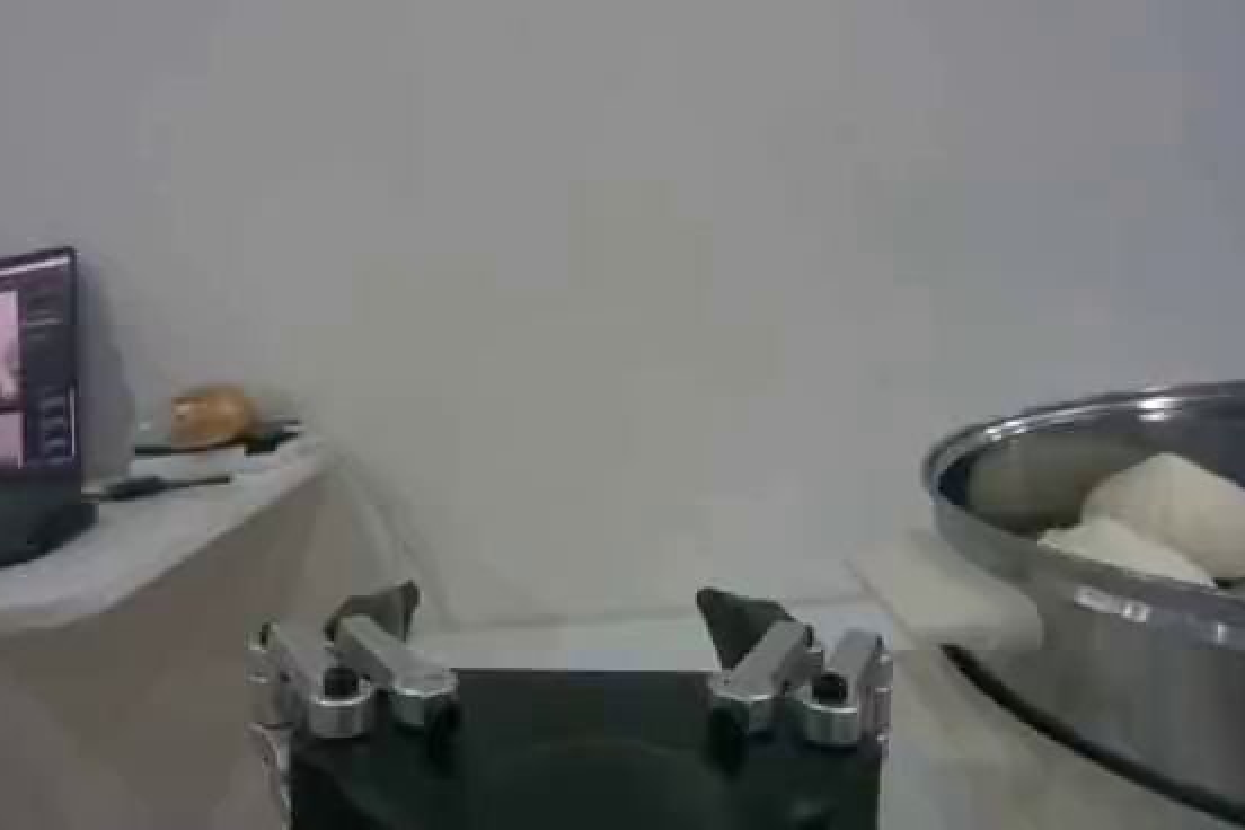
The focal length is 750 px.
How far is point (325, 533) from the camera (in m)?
0.798
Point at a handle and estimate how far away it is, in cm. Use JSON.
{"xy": [955, 605], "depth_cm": 28.3}
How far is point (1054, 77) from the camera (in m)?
0.574
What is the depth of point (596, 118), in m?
0.667
